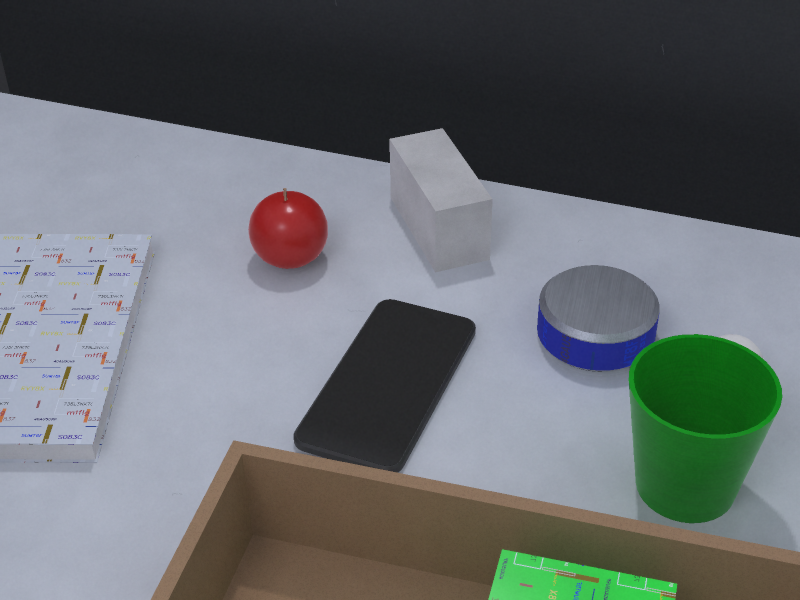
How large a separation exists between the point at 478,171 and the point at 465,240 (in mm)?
289

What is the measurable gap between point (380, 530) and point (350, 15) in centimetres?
59.8

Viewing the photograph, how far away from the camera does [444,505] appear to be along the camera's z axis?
71.7cm

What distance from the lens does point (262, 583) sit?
29.71 inches

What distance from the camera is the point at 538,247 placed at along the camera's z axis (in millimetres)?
1007

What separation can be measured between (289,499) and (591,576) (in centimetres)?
18.7

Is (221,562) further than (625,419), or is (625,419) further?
(625,419)

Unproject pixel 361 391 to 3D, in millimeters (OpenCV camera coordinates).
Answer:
(-26, 63, 872)

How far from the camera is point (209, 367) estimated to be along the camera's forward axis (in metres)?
0.905

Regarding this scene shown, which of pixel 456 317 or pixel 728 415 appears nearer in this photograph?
pixel 728 415

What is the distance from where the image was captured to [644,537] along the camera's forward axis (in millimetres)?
689

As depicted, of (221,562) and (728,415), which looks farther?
(728,415)

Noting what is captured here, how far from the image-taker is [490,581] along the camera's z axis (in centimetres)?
74.9

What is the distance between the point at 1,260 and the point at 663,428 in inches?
20.73

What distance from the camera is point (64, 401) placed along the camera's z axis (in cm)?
85.4

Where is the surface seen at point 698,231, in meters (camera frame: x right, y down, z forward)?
(0.239, -0.055, 1.020)

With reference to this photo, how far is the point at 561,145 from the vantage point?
1.201 m
